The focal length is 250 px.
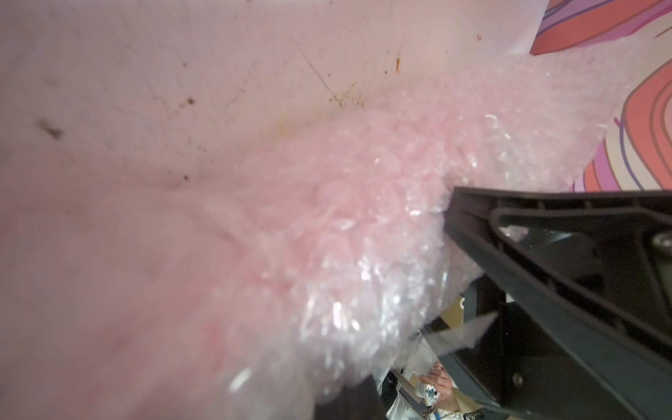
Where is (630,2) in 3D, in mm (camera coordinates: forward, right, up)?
(341, 421, 278)

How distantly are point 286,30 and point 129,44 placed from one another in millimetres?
39

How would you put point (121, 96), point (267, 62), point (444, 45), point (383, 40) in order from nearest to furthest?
point (121, 96) < point (267, 62) < point (383, 40) < point (444, 45)

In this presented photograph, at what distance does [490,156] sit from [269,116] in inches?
2.97

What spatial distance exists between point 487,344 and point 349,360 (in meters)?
0.091

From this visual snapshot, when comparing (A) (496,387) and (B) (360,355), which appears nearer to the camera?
(B) (360,355)

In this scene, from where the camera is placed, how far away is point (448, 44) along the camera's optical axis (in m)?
0.154

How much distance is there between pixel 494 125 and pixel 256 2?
3.42 inches

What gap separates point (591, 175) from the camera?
494 millimetres

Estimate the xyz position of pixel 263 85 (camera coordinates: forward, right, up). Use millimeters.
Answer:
(73, -21, 34)

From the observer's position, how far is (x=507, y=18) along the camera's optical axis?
229 mm

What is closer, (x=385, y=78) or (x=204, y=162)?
(x=204, y=162)

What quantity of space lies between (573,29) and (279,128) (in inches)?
22.44

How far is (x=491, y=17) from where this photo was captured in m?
0.193

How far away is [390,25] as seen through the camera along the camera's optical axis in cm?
10.5

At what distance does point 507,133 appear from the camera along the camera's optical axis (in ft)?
0.301

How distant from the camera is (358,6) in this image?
8.7 cm

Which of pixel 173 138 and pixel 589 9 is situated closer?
pixel 173 138

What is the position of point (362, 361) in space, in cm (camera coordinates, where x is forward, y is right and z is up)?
(6.3, 0.7, -3.5)

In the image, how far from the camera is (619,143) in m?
0.435

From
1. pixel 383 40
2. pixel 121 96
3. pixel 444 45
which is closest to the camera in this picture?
pixel 121 96

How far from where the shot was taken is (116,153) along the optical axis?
0.054 meters

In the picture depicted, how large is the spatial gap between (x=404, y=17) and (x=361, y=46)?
32 mm
